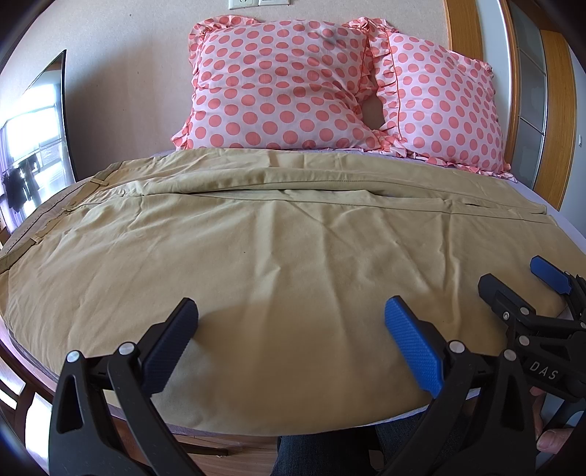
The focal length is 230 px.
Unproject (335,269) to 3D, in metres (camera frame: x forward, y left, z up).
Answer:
(0.141, -0.027, -0.019)

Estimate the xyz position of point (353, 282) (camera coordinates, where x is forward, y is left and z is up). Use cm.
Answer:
(13.1, -3.7, -2.6)

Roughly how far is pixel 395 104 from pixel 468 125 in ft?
0.625

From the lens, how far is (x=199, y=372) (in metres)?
0.083

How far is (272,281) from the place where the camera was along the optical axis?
132 mm

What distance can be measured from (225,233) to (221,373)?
11.2cm

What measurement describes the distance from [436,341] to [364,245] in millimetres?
100

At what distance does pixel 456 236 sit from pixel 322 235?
0.128 meters

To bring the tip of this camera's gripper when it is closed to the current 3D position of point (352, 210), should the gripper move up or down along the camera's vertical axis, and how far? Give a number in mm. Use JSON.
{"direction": "up", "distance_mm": 61}

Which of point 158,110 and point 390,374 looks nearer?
point 390,374

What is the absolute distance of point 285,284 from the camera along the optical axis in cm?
13.0

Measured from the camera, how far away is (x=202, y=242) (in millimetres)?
164

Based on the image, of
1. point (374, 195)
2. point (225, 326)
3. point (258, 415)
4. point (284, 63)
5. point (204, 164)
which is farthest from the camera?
point (284, 63)

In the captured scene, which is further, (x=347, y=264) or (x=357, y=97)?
(x=357, y=97)

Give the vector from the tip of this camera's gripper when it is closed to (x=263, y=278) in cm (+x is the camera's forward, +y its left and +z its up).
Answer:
(0.4, 1.7, 1.1)

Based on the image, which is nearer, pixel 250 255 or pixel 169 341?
pixel 169 341

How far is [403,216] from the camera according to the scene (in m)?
0.198

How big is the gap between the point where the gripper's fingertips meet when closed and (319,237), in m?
0.057

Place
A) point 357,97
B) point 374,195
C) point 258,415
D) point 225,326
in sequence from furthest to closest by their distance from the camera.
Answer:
point 357,97 > point 374,195 > point 225,326 > point 258,415

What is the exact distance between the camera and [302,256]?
15.1 cm

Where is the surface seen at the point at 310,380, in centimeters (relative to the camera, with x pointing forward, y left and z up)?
(8.3, -0.8, -6.1)

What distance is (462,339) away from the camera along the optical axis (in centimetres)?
8.8

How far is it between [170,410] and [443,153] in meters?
0.577

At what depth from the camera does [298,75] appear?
397 mm

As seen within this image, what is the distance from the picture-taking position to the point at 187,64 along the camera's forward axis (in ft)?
1.446

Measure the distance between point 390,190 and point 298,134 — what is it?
0.242m

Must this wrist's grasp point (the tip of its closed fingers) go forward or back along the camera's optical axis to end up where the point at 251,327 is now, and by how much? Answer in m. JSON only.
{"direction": "back", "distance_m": 0.025}
